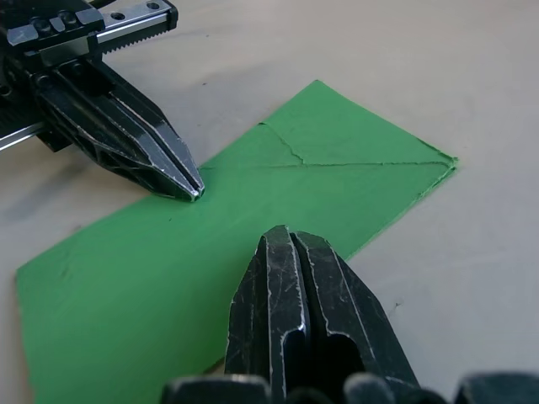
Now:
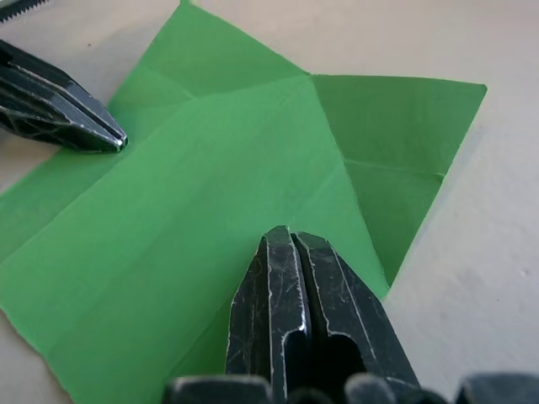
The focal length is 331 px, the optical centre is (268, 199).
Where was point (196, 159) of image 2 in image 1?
hidden
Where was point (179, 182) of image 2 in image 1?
hidden
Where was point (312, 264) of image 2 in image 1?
on the gripper
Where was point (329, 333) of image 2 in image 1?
on the gripper
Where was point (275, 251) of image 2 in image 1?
on the gripper
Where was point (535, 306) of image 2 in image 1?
out of view
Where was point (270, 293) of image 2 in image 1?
on the gripper
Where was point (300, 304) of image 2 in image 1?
on the gripper
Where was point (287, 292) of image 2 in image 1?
on the gripper
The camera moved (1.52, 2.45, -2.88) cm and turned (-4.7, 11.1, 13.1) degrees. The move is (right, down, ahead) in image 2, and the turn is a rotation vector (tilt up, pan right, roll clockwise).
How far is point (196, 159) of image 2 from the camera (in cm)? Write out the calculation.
Match in image 1: hidden, so can't triangulate
Estimated depth ≈ 12.8 cm
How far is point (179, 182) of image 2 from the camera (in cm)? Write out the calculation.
Match in image 1: hidden, so can't triangulate
Estimated depth ≈ 12.2 cm
